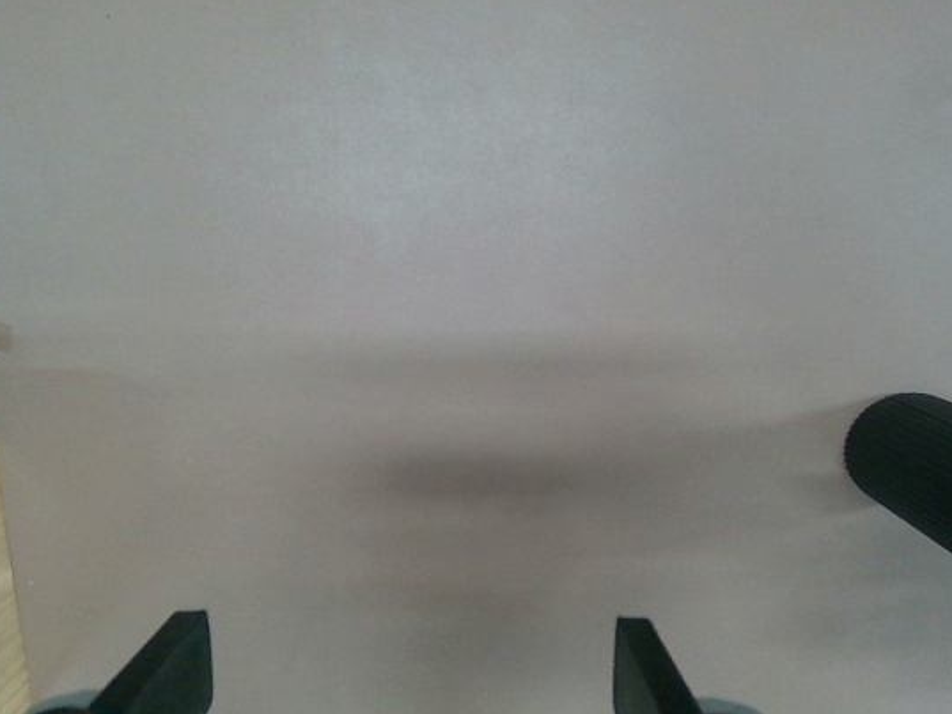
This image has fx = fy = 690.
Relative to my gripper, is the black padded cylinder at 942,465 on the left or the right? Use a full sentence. Relative to the end effector, the black padded cylinder at 942,465 falls on the right.
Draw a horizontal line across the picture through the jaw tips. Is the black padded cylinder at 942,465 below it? No.
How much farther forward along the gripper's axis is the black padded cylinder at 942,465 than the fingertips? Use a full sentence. The axial distance from the jaws to the black padded cylinder at 942,465 is 27.8 cm.
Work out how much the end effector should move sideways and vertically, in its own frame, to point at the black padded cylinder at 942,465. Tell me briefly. It's 32.8 cm to the right and 2.9 cm down.
